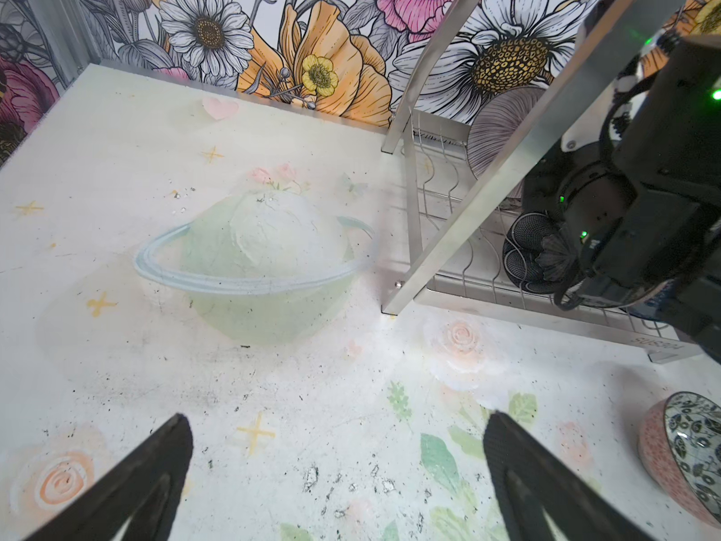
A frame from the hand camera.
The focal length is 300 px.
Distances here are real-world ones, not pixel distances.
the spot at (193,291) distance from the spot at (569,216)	13 inches
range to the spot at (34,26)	14 inches
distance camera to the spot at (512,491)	4 inches
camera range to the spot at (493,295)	16 inches
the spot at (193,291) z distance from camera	12 inches
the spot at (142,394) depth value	10 inches
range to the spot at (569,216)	9 inches
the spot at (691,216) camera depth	7 inches
